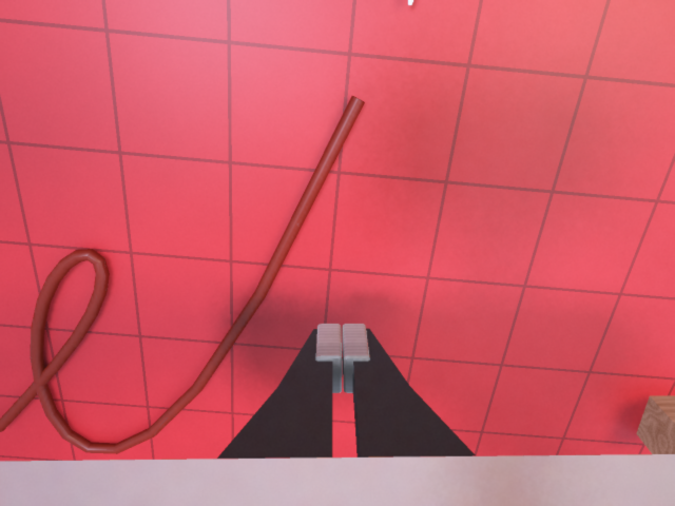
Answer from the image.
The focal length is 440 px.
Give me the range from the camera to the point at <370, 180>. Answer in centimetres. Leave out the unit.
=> 15.4
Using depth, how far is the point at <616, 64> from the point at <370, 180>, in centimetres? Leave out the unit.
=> 8.4
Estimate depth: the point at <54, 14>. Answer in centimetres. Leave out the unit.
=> 13.4
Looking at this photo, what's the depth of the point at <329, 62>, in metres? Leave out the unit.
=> 0.139
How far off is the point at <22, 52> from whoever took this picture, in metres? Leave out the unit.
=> 0.138
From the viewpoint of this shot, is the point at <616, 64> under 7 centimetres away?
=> No.
